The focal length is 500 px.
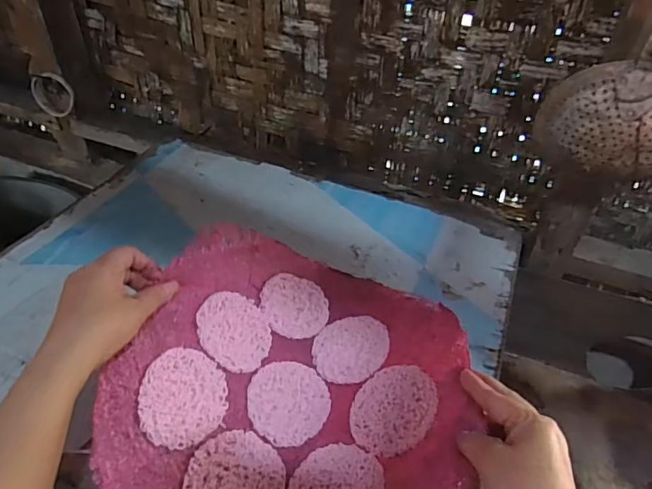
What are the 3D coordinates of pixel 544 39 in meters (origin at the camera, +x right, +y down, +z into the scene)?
(0.315, -0.297, 0.726)

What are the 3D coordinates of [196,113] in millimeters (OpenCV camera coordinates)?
(-271, -273, 1048)

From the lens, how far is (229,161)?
81.5 cm

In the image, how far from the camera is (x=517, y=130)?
32.60 inches

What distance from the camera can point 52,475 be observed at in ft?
1.081

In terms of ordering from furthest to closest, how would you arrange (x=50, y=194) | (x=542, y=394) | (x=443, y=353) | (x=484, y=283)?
(x=50, y=194), (x=542, y=394), (x=484, y=283), (x=443, y=353)

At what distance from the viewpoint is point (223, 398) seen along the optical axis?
0.432 metres

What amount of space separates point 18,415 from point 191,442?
132 mm

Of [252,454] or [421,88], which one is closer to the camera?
[252,454]

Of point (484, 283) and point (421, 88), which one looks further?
point (421, 88)

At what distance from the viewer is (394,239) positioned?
2.241 feet

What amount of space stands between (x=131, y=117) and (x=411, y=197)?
2.237ft

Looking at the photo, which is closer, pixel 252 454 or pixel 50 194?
pixel 252 454

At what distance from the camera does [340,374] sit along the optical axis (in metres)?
0.481

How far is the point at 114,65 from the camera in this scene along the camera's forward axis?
1.048 metres

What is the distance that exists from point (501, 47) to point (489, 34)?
2.8cm

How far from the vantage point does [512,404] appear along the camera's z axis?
357 millimetres

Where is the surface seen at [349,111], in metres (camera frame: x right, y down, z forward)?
(0.043, -0.243, 0.915)

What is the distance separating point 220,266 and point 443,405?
243mm

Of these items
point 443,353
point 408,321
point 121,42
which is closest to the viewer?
point 443,353

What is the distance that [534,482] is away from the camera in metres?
0.307

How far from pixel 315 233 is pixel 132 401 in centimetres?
35.8

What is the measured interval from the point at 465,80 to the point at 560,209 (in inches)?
9.86
